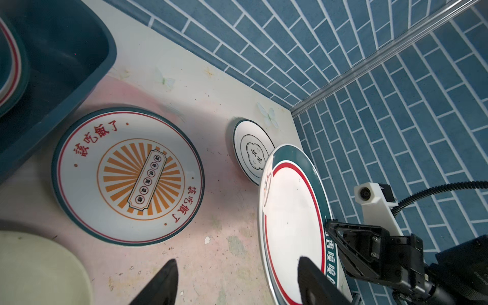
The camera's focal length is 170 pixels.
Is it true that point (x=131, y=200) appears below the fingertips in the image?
no
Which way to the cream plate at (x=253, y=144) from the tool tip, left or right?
right
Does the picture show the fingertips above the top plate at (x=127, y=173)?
no
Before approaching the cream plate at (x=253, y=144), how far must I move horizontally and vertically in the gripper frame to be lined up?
4.8 centimetres right / 7.0 centimetres down
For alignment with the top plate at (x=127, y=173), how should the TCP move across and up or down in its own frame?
14.5 centimetres left / 2.2 centimetres down
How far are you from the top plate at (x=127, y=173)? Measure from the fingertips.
20.5 centimetres
